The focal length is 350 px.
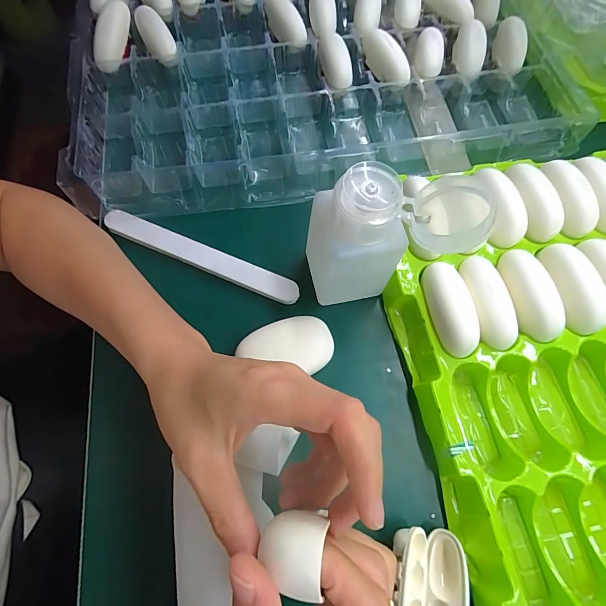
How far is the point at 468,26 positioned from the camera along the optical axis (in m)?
0.355

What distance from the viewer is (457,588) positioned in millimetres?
202

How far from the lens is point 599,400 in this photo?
0.838 feet

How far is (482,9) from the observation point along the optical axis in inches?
14.30

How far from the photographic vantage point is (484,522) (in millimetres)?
205

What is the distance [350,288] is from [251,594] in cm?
18.5

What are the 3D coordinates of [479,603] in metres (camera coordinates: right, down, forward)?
(0.102, 0.175, 0.206)

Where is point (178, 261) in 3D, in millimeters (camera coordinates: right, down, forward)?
(-102, -34, 290)

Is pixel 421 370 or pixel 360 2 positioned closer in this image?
pixel 421 370

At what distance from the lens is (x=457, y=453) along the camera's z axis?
0.214 meters

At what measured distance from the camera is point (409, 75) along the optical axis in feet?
1.071

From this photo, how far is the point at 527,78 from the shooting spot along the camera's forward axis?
0.356m

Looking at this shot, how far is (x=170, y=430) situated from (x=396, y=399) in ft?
0.525

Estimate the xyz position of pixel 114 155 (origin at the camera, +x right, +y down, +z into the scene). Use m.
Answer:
(-0.181, -0.141, 0.338)

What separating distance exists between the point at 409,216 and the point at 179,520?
23.2 cm

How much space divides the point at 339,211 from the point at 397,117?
0.227 meters

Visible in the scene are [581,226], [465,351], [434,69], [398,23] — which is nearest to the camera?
[465,351]

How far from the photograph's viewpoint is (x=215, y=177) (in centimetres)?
31.0

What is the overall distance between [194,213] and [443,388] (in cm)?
23.5

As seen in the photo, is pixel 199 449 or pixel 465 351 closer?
pixel 199 449

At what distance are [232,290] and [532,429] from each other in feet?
0.789

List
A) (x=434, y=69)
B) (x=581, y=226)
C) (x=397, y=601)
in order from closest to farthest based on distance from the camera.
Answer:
(x=397, y=601), (x=581, y=226), (x=434, y=69)

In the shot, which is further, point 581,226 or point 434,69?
point 434,69
